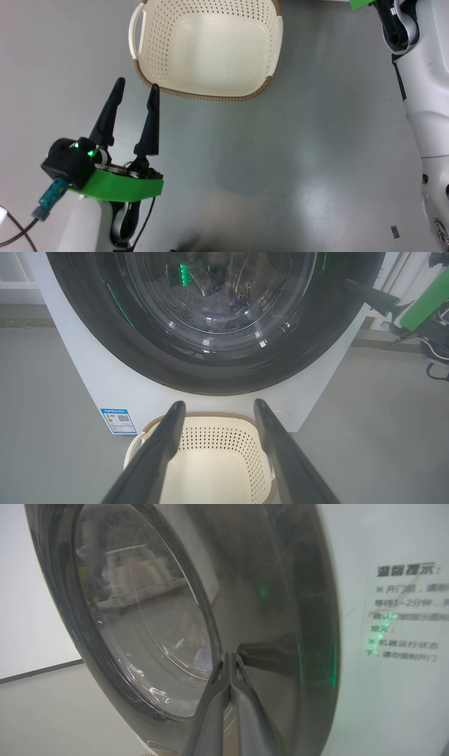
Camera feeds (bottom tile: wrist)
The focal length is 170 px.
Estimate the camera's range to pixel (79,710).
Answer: roughly 769 millimetres
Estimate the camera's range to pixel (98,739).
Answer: roughly 609 millimetres
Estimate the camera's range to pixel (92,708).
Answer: roughly 764 millimetres
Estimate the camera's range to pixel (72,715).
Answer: roughly 747 millimetres
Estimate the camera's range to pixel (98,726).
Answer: roughly 661 millimetres
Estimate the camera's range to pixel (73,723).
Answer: roughly 698 millimetres
